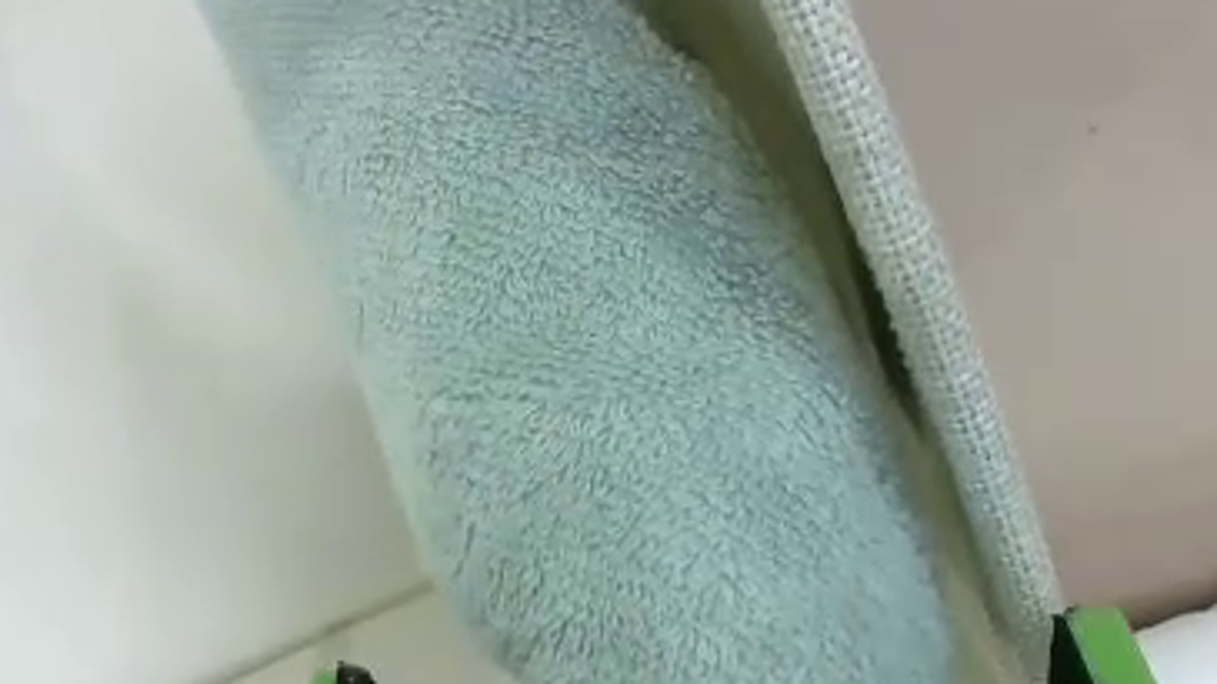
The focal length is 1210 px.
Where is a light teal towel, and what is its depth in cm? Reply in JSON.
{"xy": [618, 382], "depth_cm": 13.5}
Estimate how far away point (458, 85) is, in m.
0.154
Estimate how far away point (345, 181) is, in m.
0.156
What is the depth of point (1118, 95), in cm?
26.5
